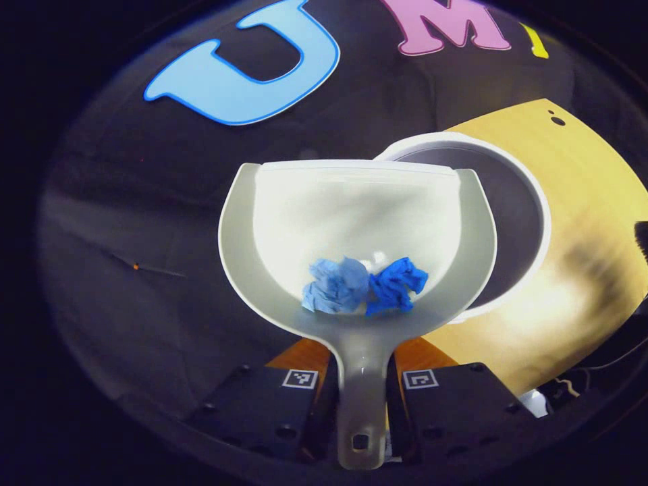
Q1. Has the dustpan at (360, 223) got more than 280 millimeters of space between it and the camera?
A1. No

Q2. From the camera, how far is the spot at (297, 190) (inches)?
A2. 5.6 inches

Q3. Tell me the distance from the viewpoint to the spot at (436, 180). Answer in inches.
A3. 5.1 inches

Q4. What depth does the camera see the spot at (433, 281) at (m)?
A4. 0.130 meters

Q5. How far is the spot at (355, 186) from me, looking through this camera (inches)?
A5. 5.4 inches

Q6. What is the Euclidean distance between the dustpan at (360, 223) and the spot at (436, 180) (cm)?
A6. 6.4 centimeters

